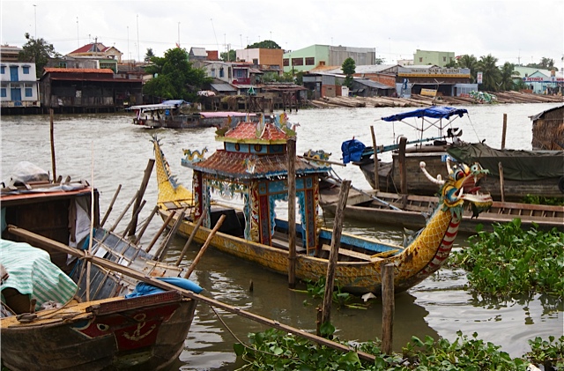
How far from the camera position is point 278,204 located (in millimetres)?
16828

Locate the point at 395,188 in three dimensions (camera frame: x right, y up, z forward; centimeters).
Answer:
(277, -6, 1594)

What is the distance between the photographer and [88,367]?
6281mm

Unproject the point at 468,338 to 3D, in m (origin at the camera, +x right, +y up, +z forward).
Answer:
(2.30, -1.89, 8.04)

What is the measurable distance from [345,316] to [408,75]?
56.4m

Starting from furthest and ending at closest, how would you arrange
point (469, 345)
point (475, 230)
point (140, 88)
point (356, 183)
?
point (140, 88) → point (356, 183) → point (475, 230) → point (469, 345)

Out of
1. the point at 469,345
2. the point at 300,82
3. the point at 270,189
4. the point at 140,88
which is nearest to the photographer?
the point at 469,345

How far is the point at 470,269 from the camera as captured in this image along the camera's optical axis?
10.5 m

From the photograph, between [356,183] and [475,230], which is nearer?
[475,230]

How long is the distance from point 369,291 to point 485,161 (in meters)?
6.97

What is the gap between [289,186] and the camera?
9.24 meters

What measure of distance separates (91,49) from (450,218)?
204 ft

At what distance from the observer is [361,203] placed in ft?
49.0

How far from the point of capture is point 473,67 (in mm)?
71375

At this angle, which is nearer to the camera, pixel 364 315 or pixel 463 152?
pixel 364 315

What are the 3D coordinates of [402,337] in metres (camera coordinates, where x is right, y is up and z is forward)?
(1.50, -1.90, 8.15)

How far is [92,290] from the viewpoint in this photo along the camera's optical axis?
782cm

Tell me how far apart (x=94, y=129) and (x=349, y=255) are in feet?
92.4

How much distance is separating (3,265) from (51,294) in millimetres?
573

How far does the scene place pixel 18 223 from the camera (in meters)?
8.44

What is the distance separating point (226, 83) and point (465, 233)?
41.3 m

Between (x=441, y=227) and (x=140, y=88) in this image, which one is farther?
(x=140, y=88)

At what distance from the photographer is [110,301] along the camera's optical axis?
6.02 meters
